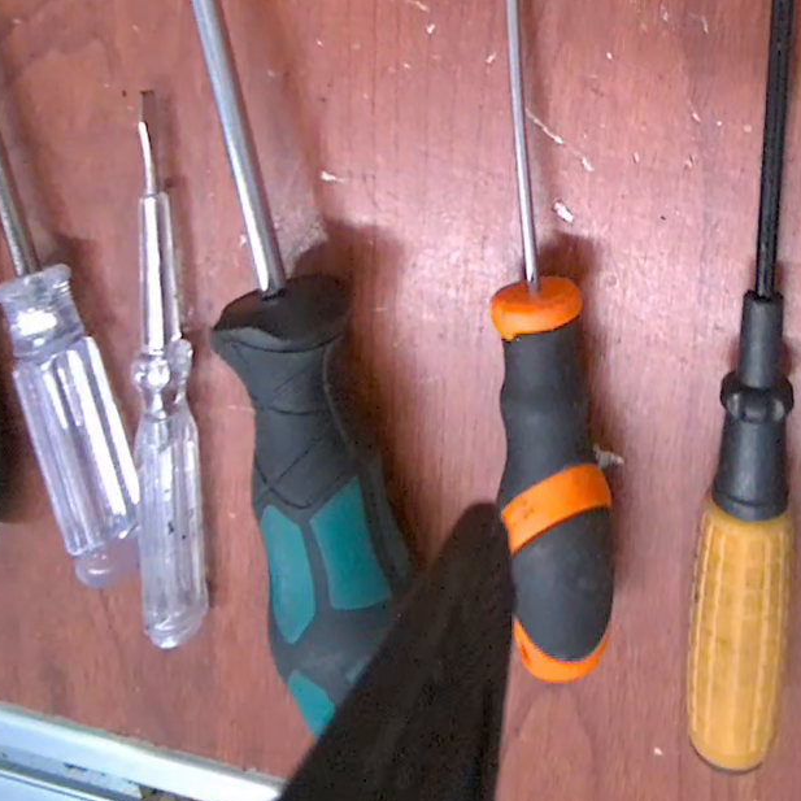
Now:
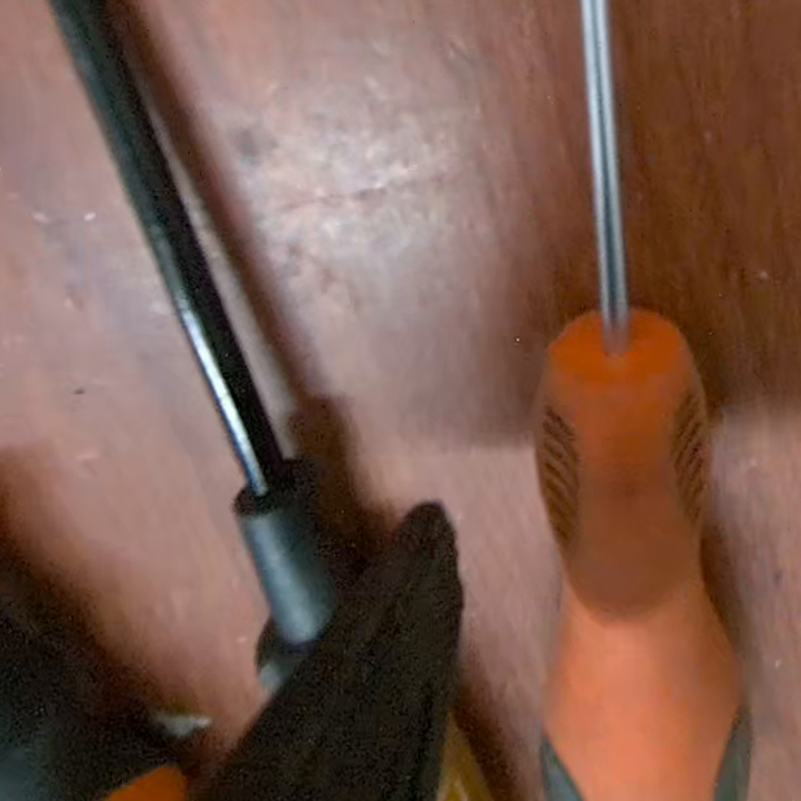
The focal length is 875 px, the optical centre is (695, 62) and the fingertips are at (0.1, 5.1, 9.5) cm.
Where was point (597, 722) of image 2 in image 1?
out of view
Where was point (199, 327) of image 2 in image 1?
[769, 191]
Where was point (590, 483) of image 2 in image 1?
out of view
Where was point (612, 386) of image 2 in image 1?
out of view
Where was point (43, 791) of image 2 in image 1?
[570, 438]
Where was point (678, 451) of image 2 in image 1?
out of view
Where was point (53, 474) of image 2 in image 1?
[621, 261]
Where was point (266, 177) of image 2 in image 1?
out of view
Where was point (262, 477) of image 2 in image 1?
[765, 285]
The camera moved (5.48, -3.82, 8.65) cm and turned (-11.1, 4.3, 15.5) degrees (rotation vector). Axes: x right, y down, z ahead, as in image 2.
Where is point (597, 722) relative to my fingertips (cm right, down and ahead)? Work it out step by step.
In image 1: out of view, so can't triangulate
Depth by eye ≈ 9.7 cm
Right of the camera ≈ -1.1 cm
Down from the camera ≈ 6.8 cm
Offset = (right, down, depth) - fingertips = (-1.1, 6.8, 9.7) - (0.1, 5.1, 9.5) = (-1.2, 1.7, 0.2) cm
Would the fingertips close on that exact spot? maybe
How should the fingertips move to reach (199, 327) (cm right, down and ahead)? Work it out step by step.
In image 1: (769, 191)
Lens distortion: small
Without the rotation = (769, 191) rotated by (11.1, -4.3, -15.5) degrees = (712, 7)
Disparity in x = 712 - 199 = 513 px
Pixels from centre = 712 - 695 = 17 px
Depth = (focal length · move right - pixels from centre · move ahead) / disparity = (875 · 5.48 - 17 · 8.65) / 513 = (4795 - 147.05) / 513 = 4647.95 / 513 = 9.1 cm
Right of the camera = (x - centre x) · depth / focal length = (199 - 695) · 9.1 / 875 = -5.2 cm
Down from the camera = (y - centre y) · depth / focal length = (327 - 62) · 9.1 / 875 = 2.8 cm
Offset = (right, down, depth) - fingertips = (-5.2, 2.8, 9.1) - (0.1, 5.1, 9.5) = (-5.3, -2.3, -0.4) cm
Would the fingertips close on that exact spot? no
